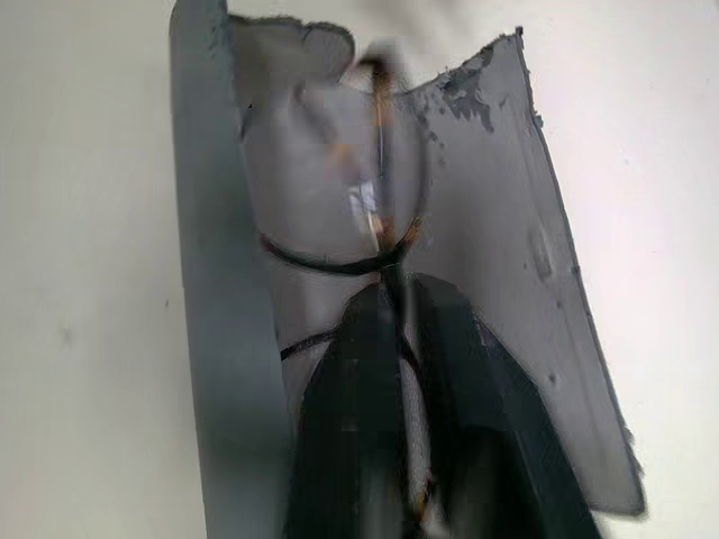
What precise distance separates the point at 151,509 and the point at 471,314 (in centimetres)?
8.6

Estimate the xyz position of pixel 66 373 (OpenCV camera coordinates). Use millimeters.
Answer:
(-68, 25, 104)

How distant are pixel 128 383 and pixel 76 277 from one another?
0.030 metres

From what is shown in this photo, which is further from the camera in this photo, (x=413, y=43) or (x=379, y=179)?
(x=413, y=43)

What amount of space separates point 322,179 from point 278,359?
5.5 centimetres

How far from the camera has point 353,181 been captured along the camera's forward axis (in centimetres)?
11.7

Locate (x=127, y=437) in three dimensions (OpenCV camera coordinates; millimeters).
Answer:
(-54, 40, 104)

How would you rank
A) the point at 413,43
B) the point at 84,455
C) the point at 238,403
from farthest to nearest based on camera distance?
the point at 413,43 > the point at 84,455 > the point at 238,403

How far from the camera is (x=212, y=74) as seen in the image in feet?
0.314

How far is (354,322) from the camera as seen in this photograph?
0.246ft

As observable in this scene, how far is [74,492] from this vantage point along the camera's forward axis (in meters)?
0.098

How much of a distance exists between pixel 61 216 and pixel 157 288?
0.031 meters

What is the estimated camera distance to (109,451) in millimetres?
102

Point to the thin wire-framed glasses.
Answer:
[376, 226]

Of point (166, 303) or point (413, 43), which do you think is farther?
point (413, 43)

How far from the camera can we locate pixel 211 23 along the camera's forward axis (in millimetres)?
98

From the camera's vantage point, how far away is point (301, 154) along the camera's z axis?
117 millimetres

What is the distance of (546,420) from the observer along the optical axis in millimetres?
63
